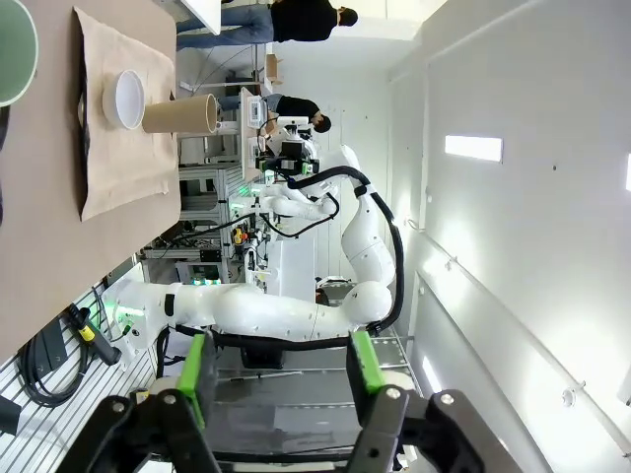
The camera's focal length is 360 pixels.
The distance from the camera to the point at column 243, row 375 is 370.0 centimetres.
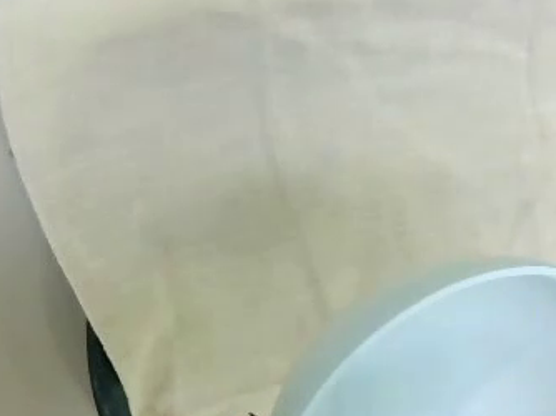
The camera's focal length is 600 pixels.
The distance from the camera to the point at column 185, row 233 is 22.9 centimetres.
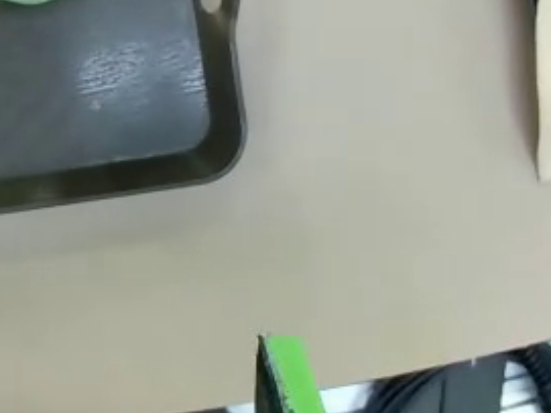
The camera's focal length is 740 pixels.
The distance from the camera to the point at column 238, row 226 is 47.3 centimetres.
